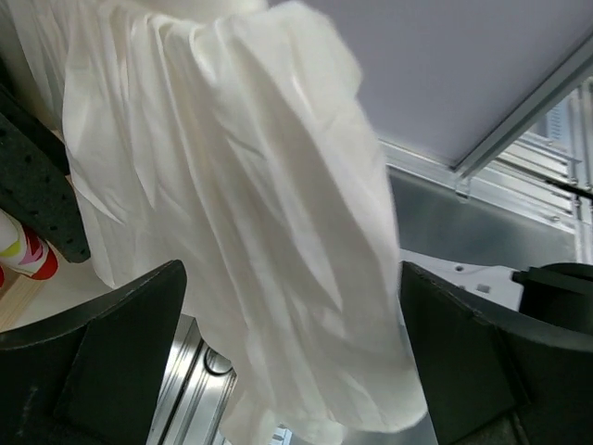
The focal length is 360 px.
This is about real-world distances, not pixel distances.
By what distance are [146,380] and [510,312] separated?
4.31 inches

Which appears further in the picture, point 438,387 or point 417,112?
point 417,112

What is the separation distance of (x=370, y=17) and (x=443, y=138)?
228mm

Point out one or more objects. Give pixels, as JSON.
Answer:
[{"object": "white skirt", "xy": [251, 185]}]

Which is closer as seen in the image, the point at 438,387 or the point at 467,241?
the point at 438,387

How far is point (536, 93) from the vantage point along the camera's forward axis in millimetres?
454

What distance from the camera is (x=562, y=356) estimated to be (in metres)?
0.061

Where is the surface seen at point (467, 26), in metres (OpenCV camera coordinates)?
(0.196, -0.231, 0.414)

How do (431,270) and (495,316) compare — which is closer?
(495,316)

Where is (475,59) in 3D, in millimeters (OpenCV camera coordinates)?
(221, -206, 444)

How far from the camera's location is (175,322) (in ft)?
0.462

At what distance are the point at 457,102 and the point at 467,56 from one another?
74 mm

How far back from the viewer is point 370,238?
11.9 centimetres

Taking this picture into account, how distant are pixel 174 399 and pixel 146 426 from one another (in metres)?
0.311

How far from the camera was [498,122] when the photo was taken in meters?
0.516

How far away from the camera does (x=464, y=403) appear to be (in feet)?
0.312

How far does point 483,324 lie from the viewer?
0.284 feet

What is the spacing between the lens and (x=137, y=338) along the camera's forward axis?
4.20 inches
